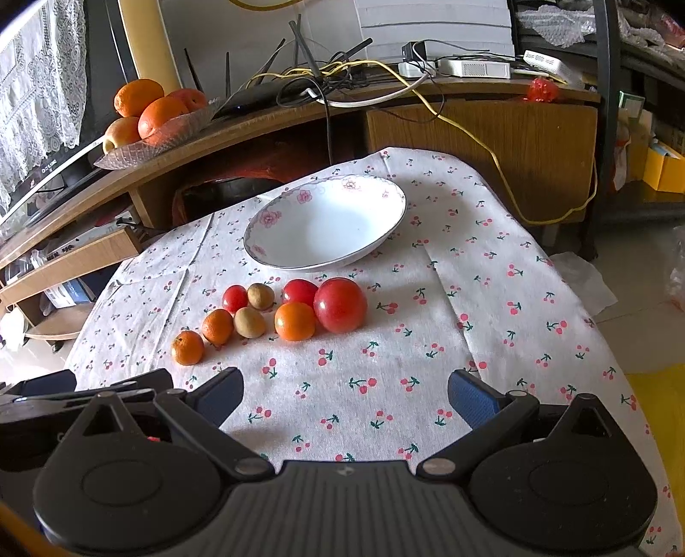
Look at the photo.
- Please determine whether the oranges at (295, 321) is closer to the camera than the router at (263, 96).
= yes
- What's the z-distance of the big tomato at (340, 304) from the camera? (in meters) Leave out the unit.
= 0.24
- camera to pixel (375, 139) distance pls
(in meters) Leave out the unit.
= 0.43
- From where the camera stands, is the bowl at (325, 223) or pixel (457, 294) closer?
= pixel (457, 294)
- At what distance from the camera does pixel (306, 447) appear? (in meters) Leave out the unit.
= 0.19
